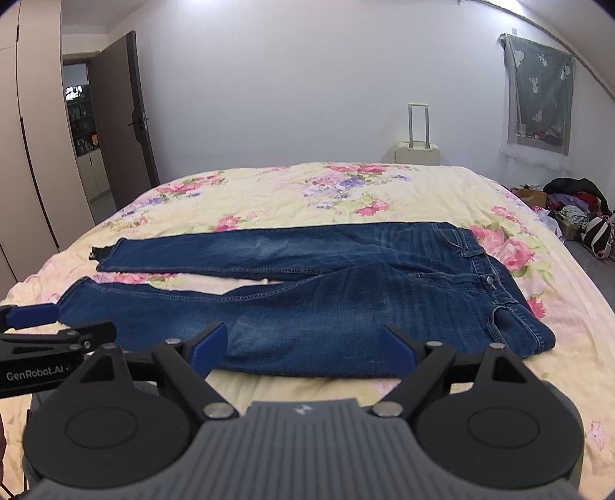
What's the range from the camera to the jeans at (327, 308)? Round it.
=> 47 cm
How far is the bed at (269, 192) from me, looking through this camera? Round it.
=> 102 cm
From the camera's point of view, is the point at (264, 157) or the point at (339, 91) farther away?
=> The point at (264, 157)
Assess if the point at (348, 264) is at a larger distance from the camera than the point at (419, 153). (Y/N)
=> N
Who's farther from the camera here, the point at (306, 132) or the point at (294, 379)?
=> The point at (306, 132)
